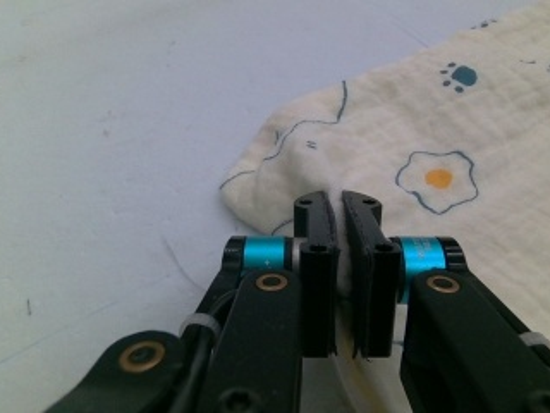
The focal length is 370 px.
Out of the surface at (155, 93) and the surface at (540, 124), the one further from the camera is the surface at (155, 93).
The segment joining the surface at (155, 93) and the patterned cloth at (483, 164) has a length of 0.136 m.
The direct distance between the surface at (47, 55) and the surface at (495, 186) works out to 0.207 m.
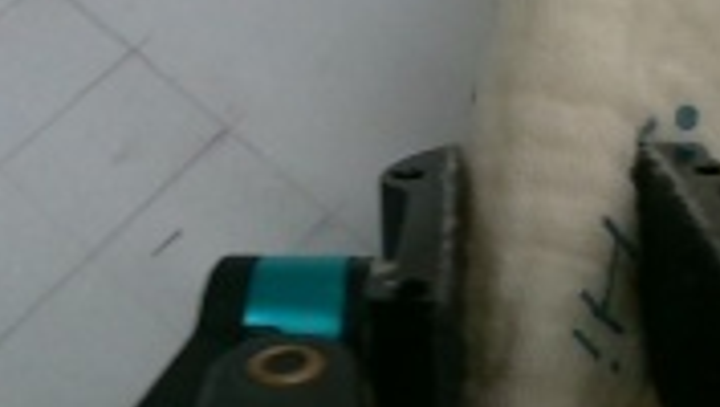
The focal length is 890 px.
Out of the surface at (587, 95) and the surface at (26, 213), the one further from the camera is the surface at (26, 213).
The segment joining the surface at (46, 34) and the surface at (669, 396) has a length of 0.100 m.
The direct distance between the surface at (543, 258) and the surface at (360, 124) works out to 0.041 m.
